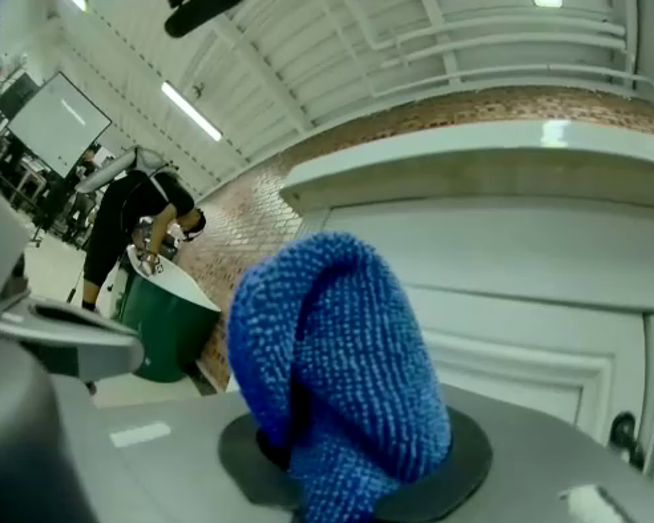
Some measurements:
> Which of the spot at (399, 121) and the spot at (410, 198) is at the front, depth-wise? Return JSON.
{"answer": "spot at (410, 198)"}
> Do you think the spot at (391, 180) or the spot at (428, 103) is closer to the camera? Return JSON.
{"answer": "spot at (391, 180)"}
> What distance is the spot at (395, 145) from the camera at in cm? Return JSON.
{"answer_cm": 16.3}
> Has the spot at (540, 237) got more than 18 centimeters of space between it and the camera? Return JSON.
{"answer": false}
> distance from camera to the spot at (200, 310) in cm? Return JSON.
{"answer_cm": 102.1}
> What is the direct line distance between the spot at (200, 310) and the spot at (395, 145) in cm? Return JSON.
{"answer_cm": 120.7}
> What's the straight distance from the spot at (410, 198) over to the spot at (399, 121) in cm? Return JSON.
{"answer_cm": 149.9}
